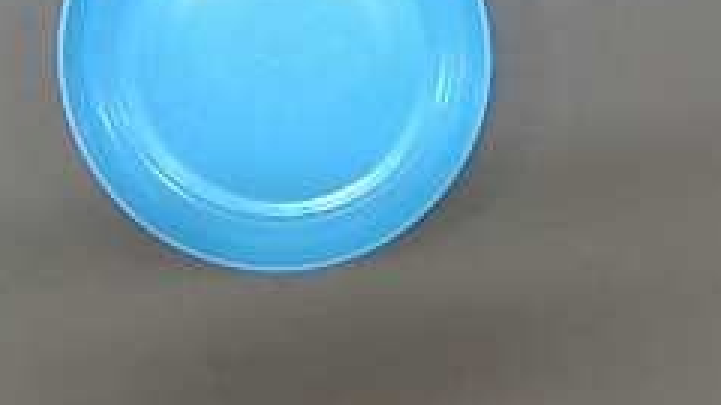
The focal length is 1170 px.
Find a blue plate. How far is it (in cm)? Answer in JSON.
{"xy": [274, 37], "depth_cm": 54.8}
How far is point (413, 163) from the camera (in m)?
0.55
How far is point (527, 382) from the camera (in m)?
0.59
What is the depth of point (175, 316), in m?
0.58
